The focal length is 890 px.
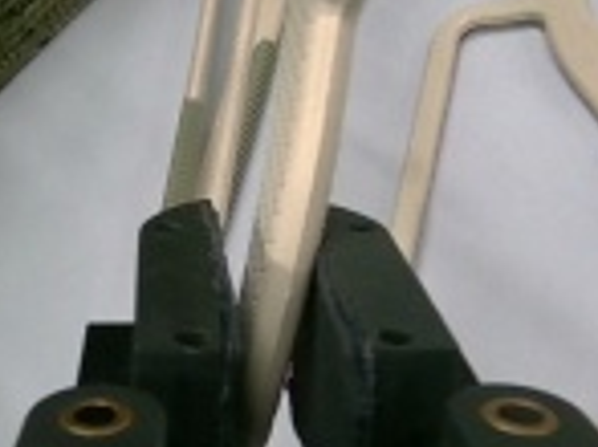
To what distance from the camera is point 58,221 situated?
252 mm

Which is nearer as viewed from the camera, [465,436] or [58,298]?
[465,436]

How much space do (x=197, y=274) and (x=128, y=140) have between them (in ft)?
0.573

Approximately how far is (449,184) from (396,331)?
12.5 centimetres

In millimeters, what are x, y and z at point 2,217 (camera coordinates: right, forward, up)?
(-92, 264, 2)

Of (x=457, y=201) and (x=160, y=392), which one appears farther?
(x=457, y=201)

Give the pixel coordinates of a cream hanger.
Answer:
(294,42)

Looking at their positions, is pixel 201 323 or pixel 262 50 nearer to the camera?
pixel 201 323

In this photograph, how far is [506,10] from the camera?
220mm

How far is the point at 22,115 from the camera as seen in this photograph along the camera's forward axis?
11.36 inches

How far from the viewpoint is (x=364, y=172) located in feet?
0.707

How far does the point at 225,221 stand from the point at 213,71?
56mm

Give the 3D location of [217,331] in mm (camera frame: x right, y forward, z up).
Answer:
(-8, 80, -10)

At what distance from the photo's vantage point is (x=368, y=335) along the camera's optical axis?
0.081 meters

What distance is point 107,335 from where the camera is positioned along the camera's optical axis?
0.093 metres

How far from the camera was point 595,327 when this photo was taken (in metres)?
0.172

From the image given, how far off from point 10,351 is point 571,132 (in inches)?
5.91

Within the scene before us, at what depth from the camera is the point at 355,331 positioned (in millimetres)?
82
